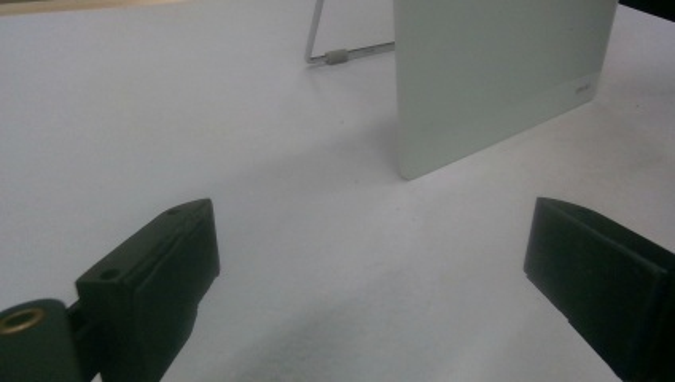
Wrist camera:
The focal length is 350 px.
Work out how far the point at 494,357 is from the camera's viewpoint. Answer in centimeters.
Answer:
13.7
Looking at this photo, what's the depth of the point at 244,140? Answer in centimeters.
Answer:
21.8
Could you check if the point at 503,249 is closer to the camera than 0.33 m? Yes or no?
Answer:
yes
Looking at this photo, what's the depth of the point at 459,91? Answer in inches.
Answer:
7.9
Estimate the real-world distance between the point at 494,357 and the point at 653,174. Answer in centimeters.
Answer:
19.0
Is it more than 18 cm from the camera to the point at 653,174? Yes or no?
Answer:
yes
